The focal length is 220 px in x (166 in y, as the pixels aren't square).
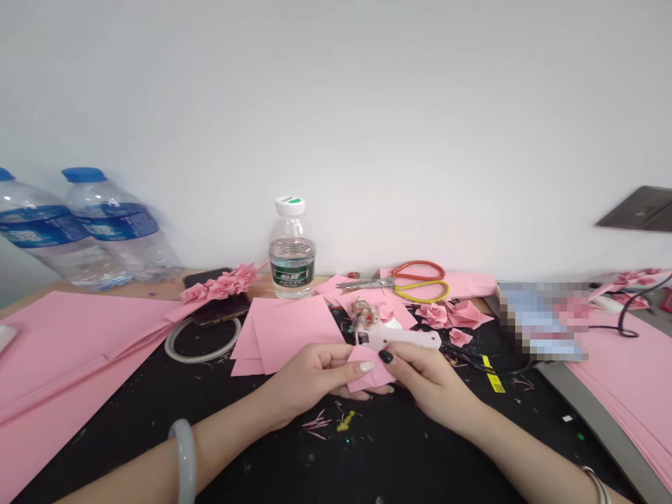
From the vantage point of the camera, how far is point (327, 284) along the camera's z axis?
420 mm

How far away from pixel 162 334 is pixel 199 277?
0.136 m

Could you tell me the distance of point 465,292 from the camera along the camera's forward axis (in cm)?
38.6

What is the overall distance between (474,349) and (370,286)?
7.93 inches

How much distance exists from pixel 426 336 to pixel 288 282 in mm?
216

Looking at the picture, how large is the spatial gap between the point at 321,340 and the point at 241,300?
15.8 cm

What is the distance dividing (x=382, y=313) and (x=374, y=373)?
125 mm

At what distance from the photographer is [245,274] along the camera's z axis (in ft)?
1.194

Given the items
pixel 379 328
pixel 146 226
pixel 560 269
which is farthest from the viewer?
pixel 560 269

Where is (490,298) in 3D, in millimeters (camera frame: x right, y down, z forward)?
(296, 119, 392)

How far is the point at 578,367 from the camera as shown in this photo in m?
0.268

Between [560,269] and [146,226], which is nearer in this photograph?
[146,226]

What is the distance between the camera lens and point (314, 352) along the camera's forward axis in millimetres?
232

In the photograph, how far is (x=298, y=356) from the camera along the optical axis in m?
0.233

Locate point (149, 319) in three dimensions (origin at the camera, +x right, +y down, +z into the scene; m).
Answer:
(-0.234, 0.115, 0.308)

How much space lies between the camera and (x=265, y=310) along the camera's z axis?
1.094 feet

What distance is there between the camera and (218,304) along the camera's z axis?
36.8cm

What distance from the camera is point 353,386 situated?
22.3 centimetres

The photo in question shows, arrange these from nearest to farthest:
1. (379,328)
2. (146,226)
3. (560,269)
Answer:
(379,328)
(146,226)
(560,269)

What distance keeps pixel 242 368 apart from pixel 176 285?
0.234 m

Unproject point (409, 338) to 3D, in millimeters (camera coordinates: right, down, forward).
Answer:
(100, 154, 289)

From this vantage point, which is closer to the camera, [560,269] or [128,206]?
[128,206]
